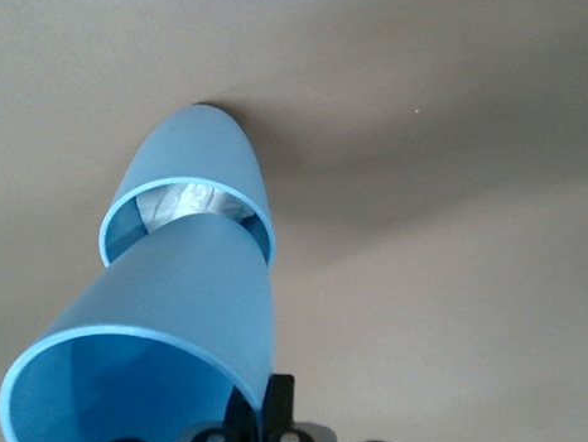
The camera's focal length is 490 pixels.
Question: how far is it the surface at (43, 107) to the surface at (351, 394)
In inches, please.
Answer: 12.6 inches

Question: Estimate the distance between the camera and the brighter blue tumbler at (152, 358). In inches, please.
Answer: 8.0 inches

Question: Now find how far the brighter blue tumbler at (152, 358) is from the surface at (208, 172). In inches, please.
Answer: 3.2 inches

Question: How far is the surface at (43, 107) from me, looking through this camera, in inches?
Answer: 11.9 inches

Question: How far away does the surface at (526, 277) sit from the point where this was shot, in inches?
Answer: 13.7 inches

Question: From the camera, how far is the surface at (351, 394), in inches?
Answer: 16.4 inches

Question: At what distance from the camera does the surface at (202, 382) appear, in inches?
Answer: 7.8 inches

